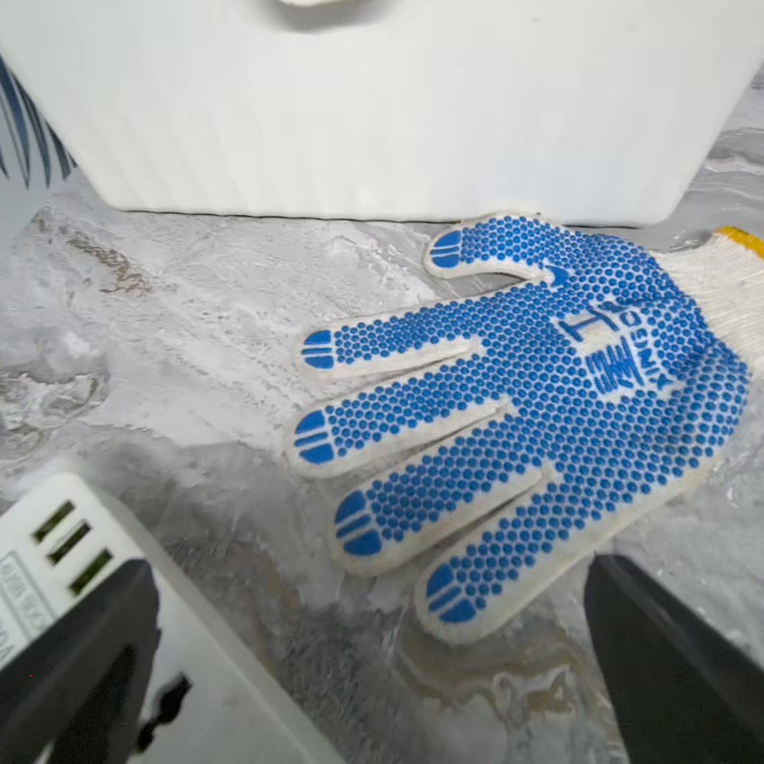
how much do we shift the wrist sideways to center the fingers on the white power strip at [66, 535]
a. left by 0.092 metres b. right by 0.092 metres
a
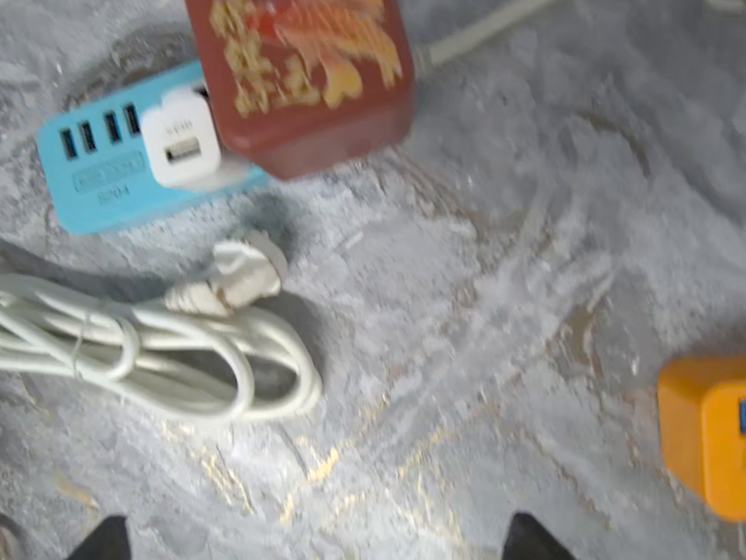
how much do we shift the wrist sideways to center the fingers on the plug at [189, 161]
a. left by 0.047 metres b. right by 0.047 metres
a
